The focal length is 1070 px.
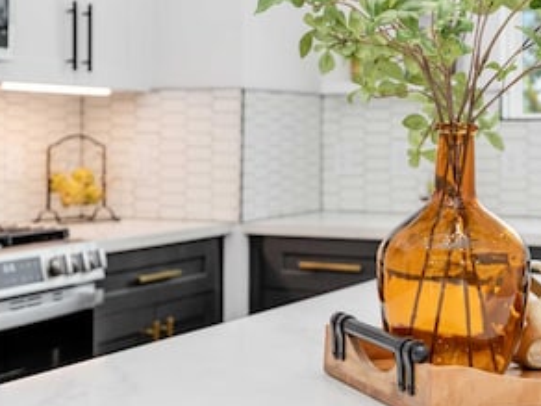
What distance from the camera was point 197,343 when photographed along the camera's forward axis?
1.69m

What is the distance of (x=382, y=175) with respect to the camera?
451 centimetres

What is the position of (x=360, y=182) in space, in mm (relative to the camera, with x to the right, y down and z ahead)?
(385, -88, 4562)

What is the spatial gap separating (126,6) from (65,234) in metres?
1.08

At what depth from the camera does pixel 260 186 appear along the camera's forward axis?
13.6 ft

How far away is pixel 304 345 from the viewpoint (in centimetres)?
167

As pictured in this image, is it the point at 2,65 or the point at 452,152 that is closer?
the point at 452,152

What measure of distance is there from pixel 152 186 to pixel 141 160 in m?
0.12

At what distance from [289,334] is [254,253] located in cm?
229

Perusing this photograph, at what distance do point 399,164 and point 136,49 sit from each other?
1.20 meters

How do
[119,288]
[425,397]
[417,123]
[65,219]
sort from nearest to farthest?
[425,397] < [417,123] < [119,288] < [65,219]

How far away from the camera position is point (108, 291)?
11.2 ft

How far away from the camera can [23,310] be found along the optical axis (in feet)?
9.89

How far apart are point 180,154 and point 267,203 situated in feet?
1.28

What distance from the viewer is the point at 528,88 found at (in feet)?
14.3

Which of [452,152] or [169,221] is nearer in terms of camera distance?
[452,152]

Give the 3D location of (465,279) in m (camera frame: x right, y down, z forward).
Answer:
(0.24, 0.09, 1.30)

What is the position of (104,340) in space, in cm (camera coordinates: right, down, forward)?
(-52, 43, 342)

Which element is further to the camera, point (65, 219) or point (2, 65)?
point (65, 219)

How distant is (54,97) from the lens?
14.0 feet

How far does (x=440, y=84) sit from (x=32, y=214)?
301 cm

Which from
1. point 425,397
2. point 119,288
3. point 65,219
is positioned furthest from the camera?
point 65,219

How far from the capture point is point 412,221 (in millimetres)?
1350
